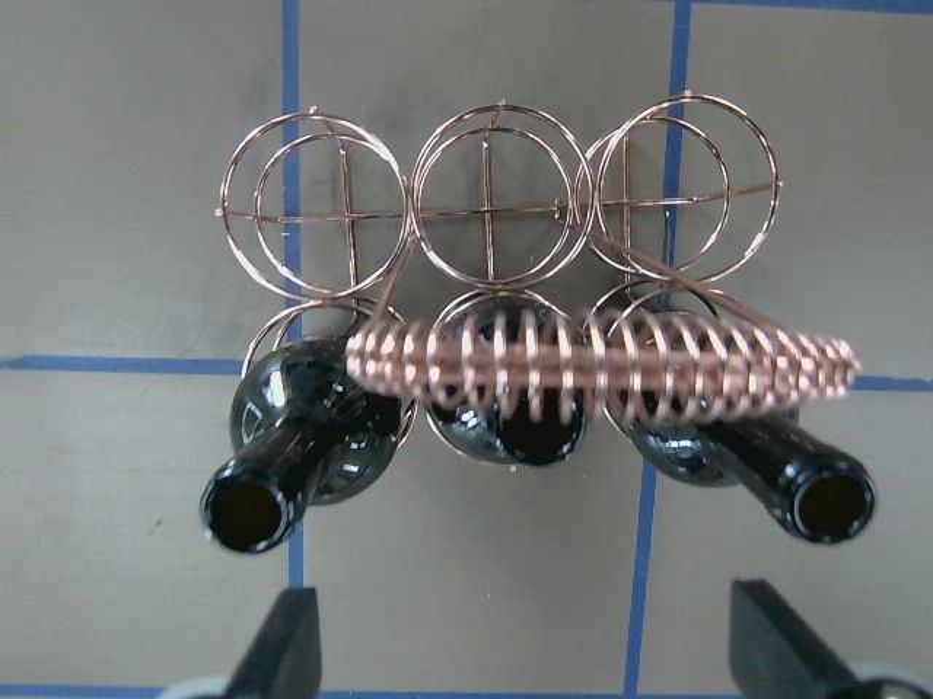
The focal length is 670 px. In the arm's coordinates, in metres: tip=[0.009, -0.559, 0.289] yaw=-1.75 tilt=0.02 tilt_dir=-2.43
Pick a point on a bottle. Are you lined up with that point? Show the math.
Bottle: pixel (312, 437)
Spot straight below the gripper: (483, 392)
Offset right in the image ≈ -0.063 m
Offset up in the image ≈ 0.023 m (measured in the arm's xy plane; from this camera angle, the point appears below the landing spot)
Image right, in the arm's axes = (cos(yaw), sin(yaw)) = (cos(-1.75), sin(-1.75)) = (-0.178, -0.984)
Image up, in the arm's axes = (-sin(yaw), cos(yaw)) = (0.984, -0.178)
Move = offset right · image right + offset up · image up = -0.063 · (-0.178, -0.984) + 0.023 · (0.984, -0.178) = (0.034, 0.058) m
New position = tip + move = (0.009, -0.559) + (0.034, 0.058) = (0.043, -0.501) m
Distance to move = √(0.034² + 0.058²) = 0.067 m
Lined up (within 0.02 m)? 0.067 ≥ 0.02, so no
